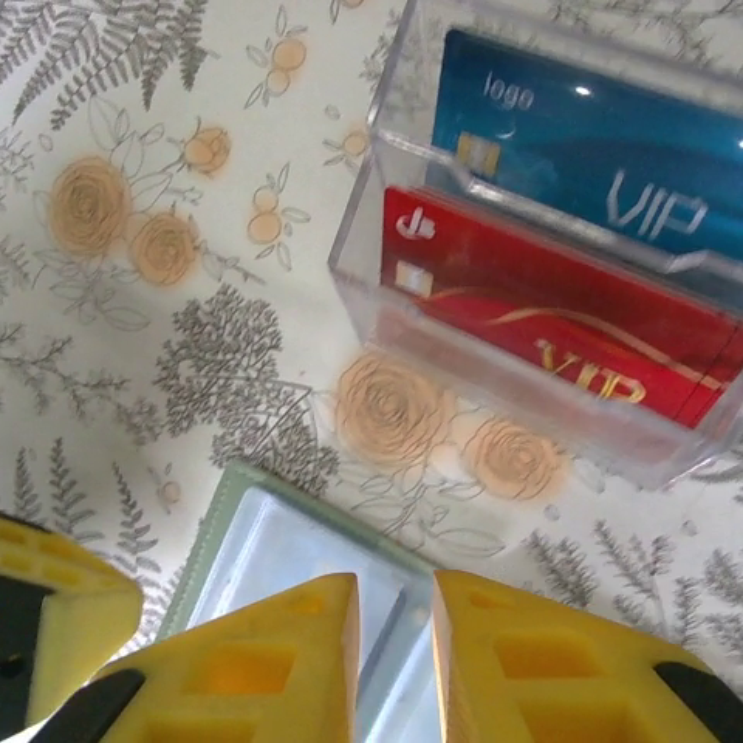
Q: If the screen darkens row by row starting at the top, which of the blue credit card at (674, 174) or the red credit card at (588, 321) goes dark first?
A: the blue credit card
Q: Would the blue credit card at (674, 174) be in the half of this photo touching the neighbouring image if the neighbour went on the right?
A: yes
Q: Sorting the blue credit card at (674, 174) and the red credit card at (588, 321) by pixel row counted from the top, smallest first, which ends up first in the list: the red credit card at (588, 321) or the blue credit card at (674, 174)?
A: the blue credit card
Q: If the gripper swept sideways toward the blue credit card at (674, 174), which of its sides, left or right, would the gripper reach first, as seen from the camera?
A: left
